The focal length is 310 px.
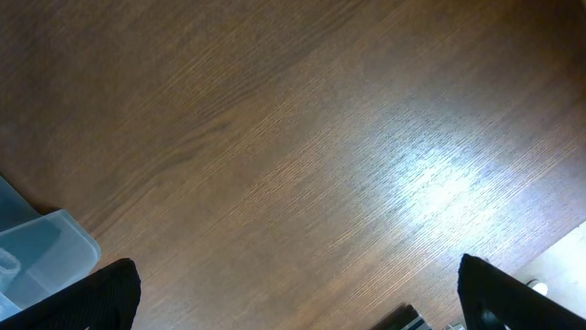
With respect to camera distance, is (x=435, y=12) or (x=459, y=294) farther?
(x=435, y=12)

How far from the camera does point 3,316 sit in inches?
9.57

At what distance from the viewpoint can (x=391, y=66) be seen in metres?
0.332

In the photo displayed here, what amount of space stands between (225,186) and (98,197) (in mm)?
138

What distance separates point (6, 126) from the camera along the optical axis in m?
0.304

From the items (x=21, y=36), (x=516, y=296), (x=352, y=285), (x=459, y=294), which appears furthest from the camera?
(x=352, y=285)

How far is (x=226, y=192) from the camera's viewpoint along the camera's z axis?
0.341 metres

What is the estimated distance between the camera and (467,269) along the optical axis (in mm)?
90

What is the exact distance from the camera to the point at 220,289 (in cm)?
36.3

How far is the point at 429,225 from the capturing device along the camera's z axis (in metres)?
0.373

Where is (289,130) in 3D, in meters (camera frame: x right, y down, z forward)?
(-0.004, -0.037, 0.334)

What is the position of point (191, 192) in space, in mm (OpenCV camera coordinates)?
(-111, 30, 337)

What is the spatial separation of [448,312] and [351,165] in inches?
9.38

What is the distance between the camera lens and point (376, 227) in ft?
1.204

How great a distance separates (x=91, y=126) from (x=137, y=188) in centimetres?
7.8

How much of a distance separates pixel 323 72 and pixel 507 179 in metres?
0.256

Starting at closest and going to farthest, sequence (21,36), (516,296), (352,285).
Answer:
(516,296), (21,36), (352,285)

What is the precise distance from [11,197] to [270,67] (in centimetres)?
30.4

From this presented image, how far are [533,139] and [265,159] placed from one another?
314 millimetres

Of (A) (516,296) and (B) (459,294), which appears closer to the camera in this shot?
(A) (516,296)

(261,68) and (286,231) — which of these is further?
(286,231)

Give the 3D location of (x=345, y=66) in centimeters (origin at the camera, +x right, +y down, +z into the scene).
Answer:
(5.6, -10.5, 32.7)

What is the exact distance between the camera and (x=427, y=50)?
332mm
